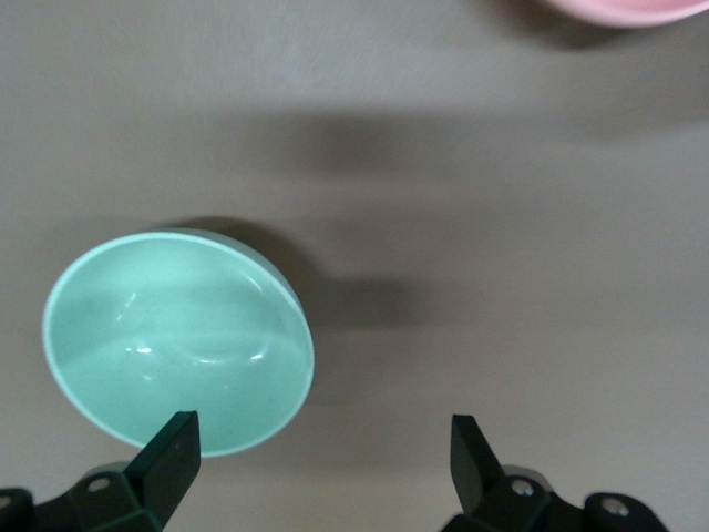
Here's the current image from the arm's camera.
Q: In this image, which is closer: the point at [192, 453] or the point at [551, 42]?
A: point at [192, 453]
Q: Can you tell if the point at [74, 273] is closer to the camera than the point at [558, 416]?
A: yes
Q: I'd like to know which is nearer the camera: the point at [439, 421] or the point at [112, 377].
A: point at [112, 377]
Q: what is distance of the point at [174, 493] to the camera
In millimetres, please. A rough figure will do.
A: 129
